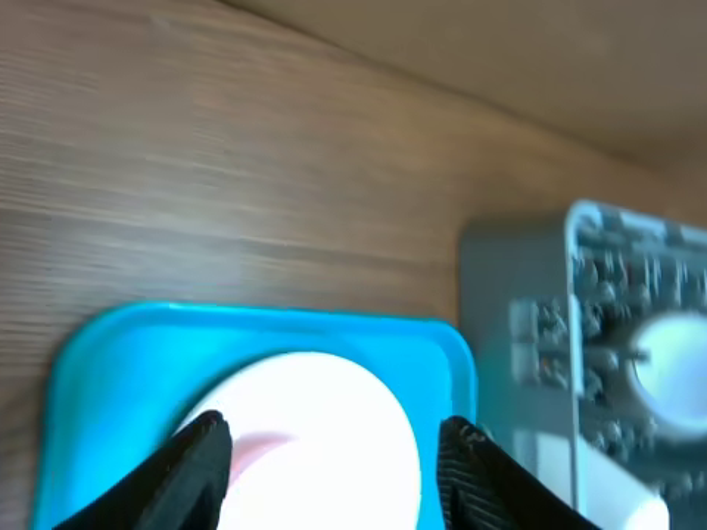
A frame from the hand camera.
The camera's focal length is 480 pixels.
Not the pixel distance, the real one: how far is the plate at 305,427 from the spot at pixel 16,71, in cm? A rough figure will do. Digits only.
27
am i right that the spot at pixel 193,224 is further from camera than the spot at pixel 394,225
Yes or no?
No.
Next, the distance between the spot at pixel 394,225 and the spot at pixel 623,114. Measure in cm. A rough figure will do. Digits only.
27
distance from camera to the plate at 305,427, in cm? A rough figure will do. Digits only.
32
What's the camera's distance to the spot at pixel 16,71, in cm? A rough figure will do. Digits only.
26
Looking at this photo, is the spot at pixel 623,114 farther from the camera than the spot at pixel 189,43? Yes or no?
Yes.
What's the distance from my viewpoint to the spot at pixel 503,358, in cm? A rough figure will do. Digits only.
38
